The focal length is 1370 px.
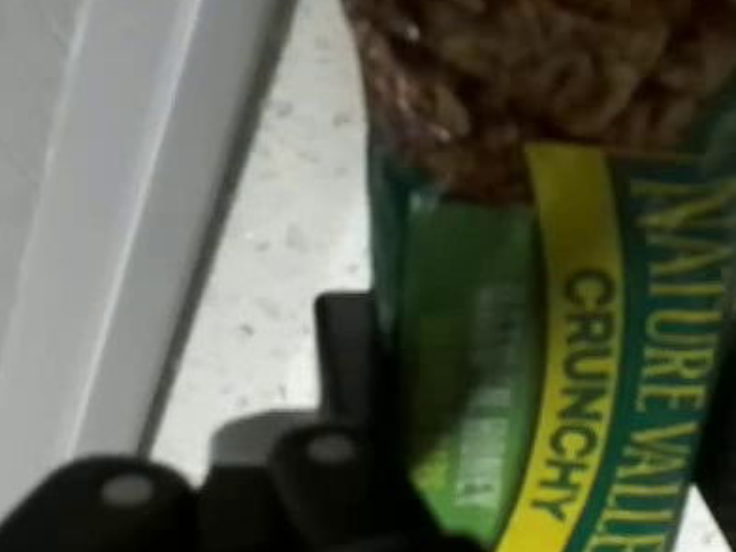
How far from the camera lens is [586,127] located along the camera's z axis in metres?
0.13

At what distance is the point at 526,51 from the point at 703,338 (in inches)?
1.42

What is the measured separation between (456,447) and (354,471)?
2.7 cm

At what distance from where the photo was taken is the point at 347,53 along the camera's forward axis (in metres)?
0.19

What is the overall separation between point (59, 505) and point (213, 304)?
0.323ft

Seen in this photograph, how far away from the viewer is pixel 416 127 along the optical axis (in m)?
0.13

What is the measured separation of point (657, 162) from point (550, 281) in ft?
0.05

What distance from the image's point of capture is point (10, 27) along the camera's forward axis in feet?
0.57

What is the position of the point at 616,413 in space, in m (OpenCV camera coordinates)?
(0.025, 0.014, 0.143)

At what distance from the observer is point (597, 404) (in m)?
0.14

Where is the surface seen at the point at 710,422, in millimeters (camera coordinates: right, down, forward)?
(37, 16, 154)

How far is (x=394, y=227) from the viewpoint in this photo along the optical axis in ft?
0.45

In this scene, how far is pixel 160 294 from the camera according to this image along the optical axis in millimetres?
188

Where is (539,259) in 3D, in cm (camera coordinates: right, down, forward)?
(1.6, -0.2, 13.4)

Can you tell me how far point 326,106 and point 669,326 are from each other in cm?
7.1

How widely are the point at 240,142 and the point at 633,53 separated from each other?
82 mm

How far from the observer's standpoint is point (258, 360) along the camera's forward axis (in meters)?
0.22

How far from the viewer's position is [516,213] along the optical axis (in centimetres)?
13.2
